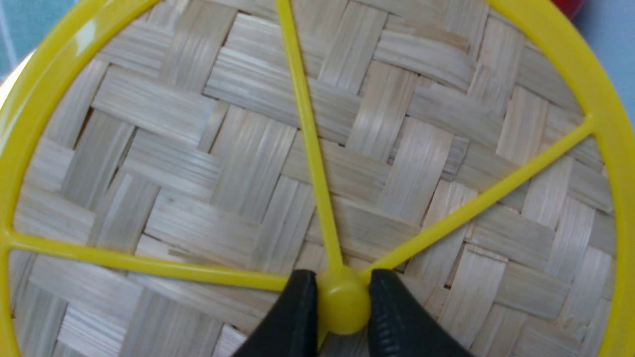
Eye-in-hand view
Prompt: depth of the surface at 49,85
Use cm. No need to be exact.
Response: Roughly 12cm.

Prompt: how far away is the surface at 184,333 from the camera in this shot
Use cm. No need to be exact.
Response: Roughly 11cm.

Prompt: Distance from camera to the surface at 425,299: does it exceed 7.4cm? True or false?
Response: True.

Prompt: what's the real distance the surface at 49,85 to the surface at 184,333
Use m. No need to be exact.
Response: Roughly 0.07m.

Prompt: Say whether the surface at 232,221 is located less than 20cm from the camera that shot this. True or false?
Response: True.

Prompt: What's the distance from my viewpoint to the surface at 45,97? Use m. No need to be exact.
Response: Roughly 0.12m.

